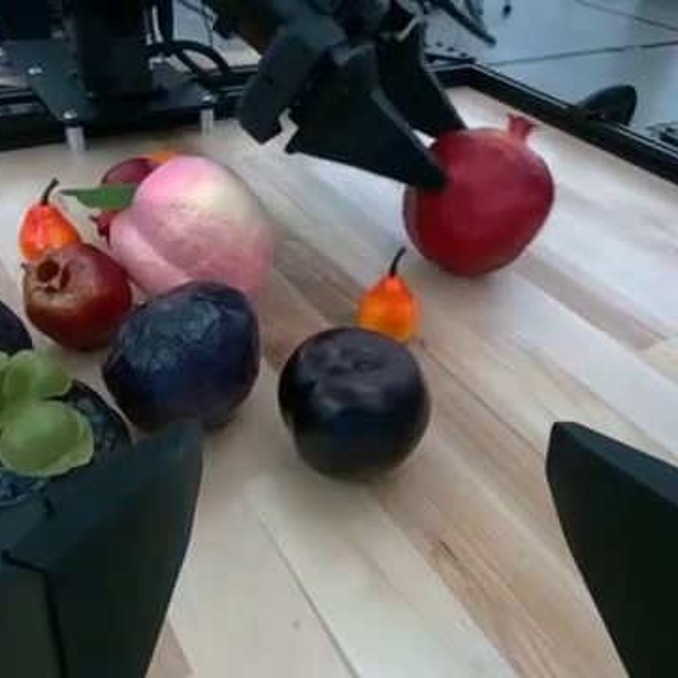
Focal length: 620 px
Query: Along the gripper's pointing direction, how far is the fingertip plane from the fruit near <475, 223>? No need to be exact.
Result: 22 centimeters
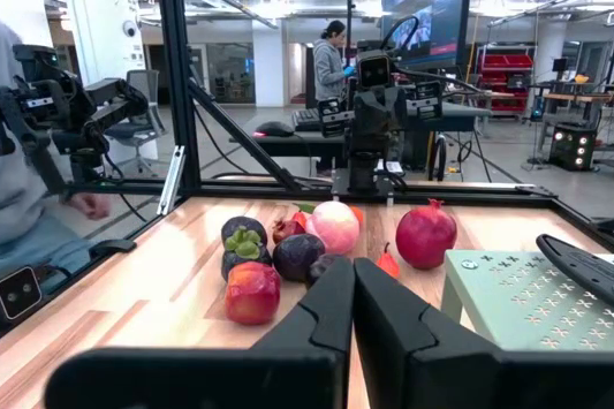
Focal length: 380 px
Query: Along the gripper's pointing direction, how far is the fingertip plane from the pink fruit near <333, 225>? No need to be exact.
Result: 37 centimeters
